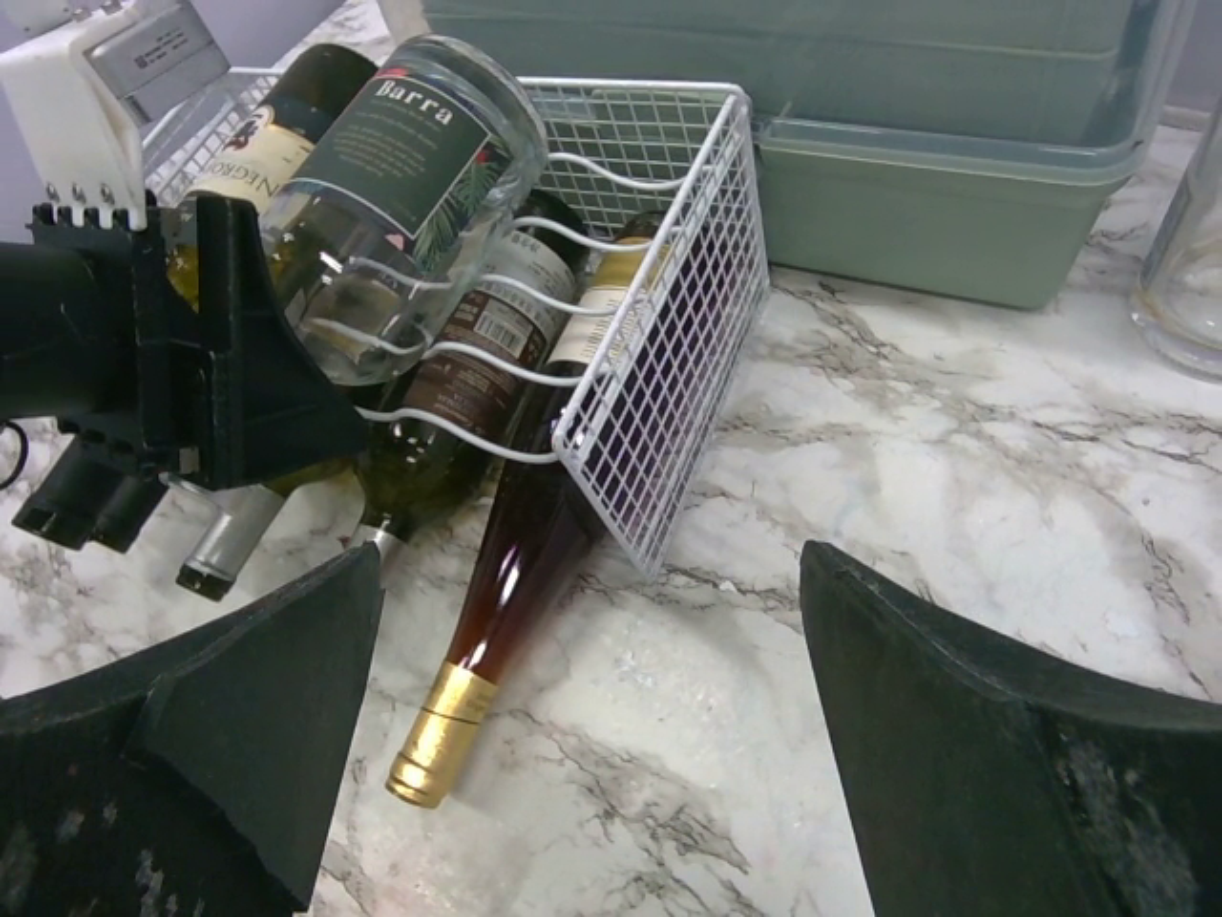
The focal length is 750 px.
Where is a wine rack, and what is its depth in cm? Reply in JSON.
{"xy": [638, 144], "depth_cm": 39.5}
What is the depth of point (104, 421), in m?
0.263
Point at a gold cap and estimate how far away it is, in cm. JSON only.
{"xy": [426, 768], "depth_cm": 33.8}
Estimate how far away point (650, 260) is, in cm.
30.4
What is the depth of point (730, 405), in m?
0.439
